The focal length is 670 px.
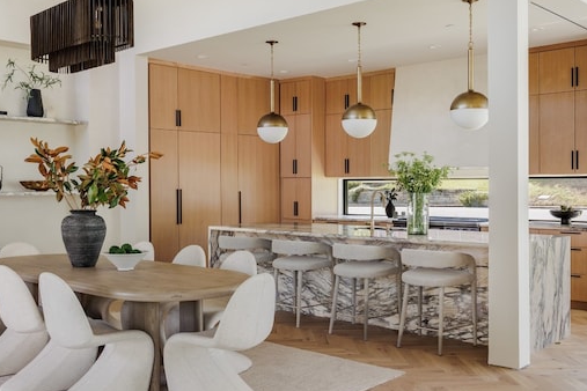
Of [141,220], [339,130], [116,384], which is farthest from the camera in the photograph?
[339,130]

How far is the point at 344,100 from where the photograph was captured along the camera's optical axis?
28.6 feet

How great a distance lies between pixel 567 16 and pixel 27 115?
17.2 feet

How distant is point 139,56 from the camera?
7166 millimetres

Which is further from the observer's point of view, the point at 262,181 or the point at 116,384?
the point at 262,181

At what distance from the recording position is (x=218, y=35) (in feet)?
20.4

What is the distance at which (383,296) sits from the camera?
5603 millimetres

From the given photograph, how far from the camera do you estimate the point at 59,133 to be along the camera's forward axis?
7.36 m

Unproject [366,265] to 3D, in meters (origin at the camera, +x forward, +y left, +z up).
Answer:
(5.31, -0.57, -0.55)

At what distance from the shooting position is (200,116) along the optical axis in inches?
316

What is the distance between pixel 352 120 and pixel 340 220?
2.50 meters

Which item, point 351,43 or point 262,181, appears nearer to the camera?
point 351,43

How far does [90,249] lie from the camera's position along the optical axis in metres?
4.37

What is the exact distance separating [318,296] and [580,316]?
2.38m

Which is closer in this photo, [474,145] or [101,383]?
[101,383]

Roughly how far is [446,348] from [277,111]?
479cm

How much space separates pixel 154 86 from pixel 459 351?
14.4 ft

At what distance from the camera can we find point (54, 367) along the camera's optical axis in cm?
393

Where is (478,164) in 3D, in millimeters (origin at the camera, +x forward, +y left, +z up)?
(7519, -2049, 340)

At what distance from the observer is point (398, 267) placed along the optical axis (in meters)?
5.37

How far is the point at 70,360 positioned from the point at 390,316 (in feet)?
8.69

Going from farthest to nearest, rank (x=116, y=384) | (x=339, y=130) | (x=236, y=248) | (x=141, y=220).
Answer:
(x=339, y=130) > (x=141, y=220) > (x=236, y=248) > (x=116, y=384)

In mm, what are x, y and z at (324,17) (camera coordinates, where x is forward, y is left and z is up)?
(5599, -260, 1478)
